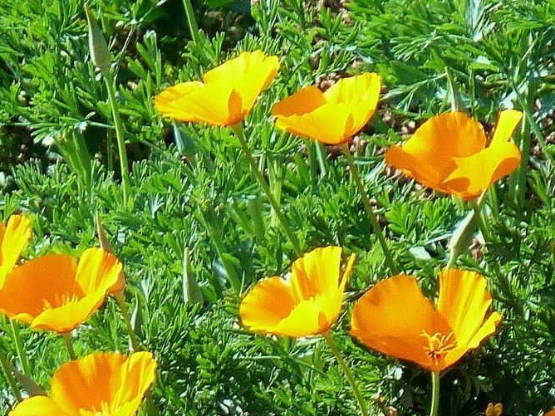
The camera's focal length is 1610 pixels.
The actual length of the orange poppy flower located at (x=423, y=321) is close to 58mm.
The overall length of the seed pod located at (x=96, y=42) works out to 34mm.
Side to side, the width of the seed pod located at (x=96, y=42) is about 8mm.
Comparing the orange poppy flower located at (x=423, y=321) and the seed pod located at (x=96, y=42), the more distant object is the seed pod.
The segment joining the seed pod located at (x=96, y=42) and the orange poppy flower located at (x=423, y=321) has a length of 242mm.
